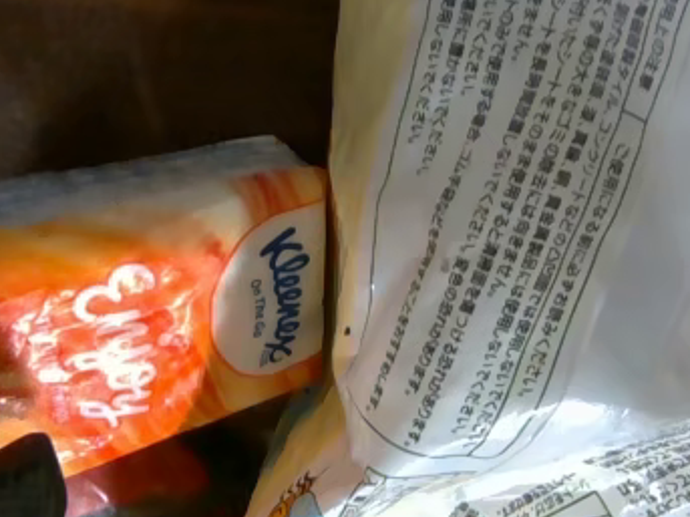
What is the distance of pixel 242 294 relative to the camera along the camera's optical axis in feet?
0.395

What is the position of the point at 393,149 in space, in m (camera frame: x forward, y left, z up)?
(0.096, -0.007, 0.016)

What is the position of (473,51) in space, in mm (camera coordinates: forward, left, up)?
(87, -18, 28)

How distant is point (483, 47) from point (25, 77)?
10.0 centimetres

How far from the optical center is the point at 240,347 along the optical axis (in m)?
0.127

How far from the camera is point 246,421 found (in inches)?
7.23

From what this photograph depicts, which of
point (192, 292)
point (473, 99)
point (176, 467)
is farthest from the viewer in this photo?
point (176, 467)

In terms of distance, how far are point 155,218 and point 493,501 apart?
3.94 inches

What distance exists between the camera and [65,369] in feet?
0.357

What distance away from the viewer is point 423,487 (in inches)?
4.51

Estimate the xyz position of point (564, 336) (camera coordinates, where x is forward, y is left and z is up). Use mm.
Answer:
(90, -31, -11)

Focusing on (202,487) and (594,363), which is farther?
(202,487)

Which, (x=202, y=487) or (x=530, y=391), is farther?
(x=202, y=487)

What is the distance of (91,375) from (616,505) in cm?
10.3

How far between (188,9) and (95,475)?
0.359 ft

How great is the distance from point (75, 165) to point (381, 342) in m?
0.087

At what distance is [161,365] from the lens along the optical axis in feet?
0.387

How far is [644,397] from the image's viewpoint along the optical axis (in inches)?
3.73

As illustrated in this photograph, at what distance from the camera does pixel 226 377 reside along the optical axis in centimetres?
12.9

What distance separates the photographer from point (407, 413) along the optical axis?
9.5 centimetres

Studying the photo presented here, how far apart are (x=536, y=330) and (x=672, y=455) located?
0.168 ft

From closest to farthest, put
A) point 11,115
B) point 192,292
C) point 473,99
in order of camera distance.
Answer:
1. point 473,99
2. point 192,292
3. point 11,115
